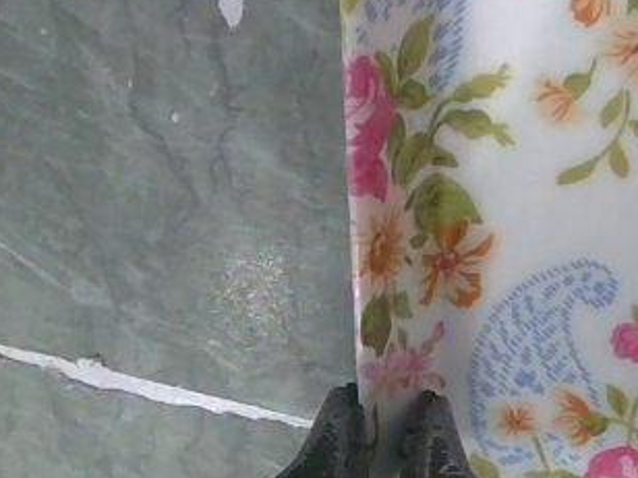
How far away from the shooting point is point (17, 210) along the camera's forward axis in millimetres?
159

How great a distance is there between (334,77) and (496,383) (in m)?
0.06

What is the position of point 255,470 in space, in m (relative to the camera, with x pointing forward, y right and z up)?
(0.168, -0.011, -0.044)

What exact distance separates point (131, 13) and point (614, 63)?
71 mm

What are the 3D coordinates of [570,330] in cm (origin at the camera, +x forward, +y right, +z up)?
(13.6, 4.0, -1.4)

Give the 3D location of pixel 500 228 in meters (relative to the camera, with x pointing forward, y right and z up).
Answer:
(0.134, 0.028, 0.002)

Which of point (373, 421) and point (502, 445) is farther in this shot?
point (502, 445)

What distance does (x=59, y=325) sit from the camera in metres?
0.17

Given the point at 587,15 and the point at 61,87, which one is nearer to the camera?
the point at 587,15

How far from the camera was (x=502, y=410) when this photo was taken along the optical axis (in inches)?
5.71

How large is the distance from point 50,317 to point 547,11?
0.333ft

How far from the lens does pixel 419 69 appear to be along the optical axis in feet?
0.41

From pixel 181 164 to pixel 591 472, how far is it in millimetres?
85

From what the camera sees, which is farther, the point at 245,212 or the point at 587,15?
the point at 245,212

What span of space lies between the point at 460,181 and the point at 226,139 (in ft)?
0.12

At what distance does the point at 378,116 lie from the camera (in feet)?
0.40

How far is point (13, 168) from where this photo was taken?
15.6 cm

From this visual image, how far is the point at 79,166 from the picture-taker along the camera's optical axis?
0.15m

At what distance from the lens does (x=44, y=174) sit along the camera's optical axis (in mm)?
155

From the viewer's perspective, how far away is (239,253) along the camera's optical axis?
15.1 centimetres

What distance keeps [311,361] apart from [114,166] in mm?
45
